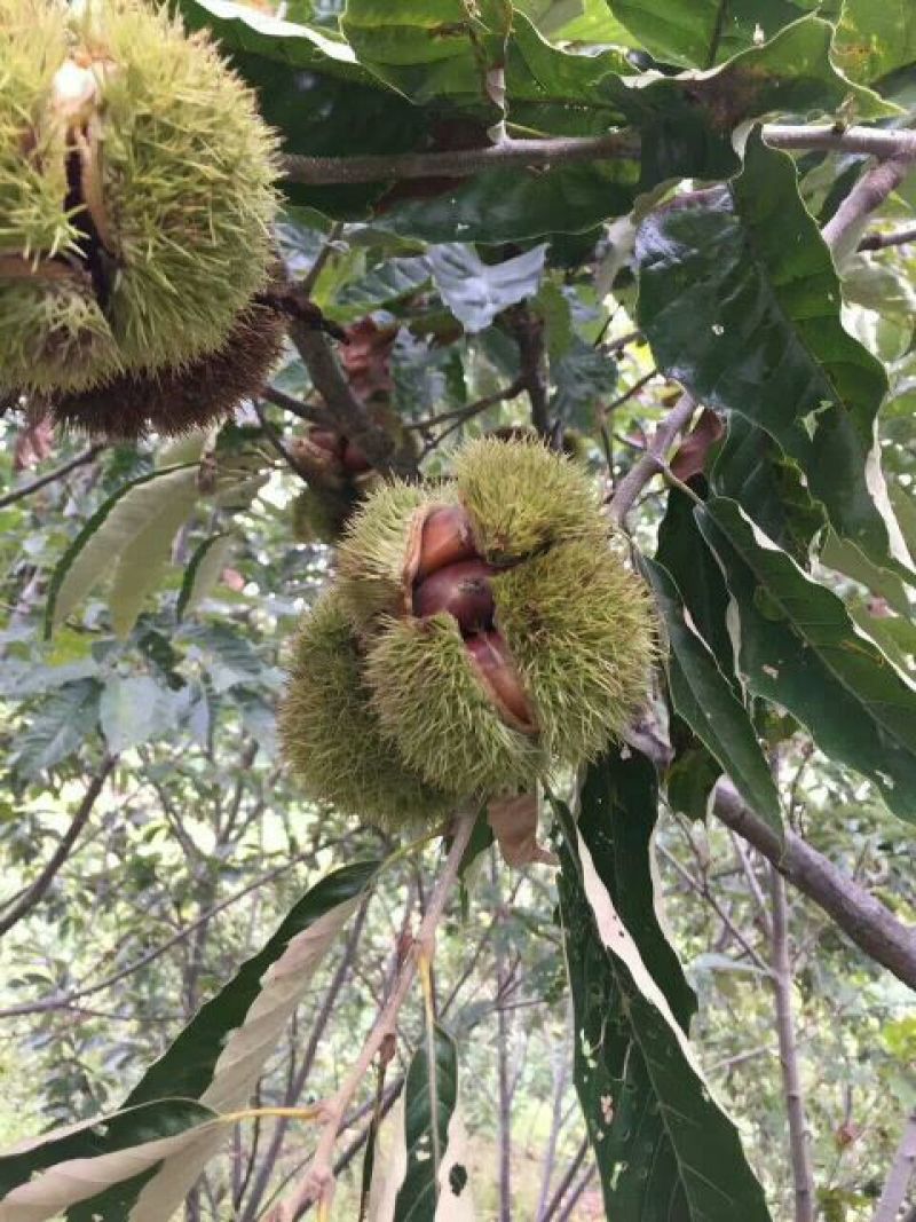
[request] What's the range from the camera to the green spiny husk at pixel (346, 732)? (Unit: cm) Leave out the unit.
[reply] 40.1
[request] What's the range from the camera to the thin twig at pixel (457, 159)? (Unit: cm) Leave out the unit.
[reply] 36.1
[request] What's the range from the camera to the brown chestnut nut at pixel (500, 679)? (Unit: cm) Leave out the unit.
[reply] 36.9
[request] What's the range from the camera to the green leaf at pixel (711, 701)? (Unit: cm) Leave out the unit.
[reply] 37.3
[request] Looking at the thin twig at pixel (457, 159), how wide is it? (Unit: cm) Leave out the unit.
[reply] 0.6
